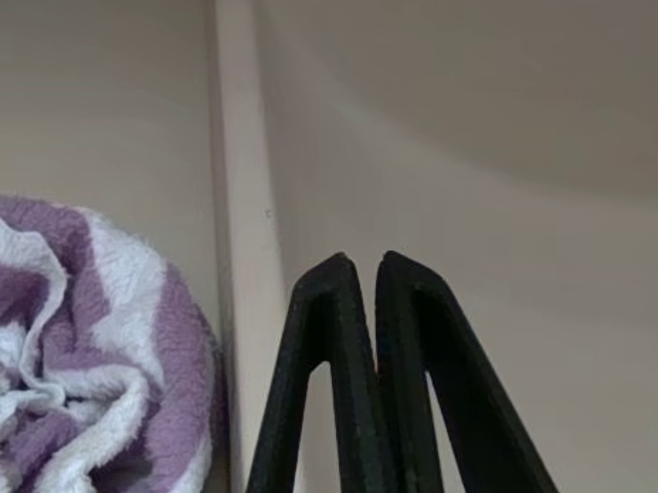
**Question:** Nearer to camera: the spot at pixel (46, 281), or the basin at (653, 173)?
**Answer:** spot at pixel (46, 281)

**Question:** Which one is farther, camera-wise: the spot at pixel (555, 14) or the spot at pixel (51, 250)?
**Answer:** spot at pixel (555, 14)

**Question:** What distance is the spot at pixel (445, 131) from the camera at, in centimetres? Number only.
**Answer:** 48

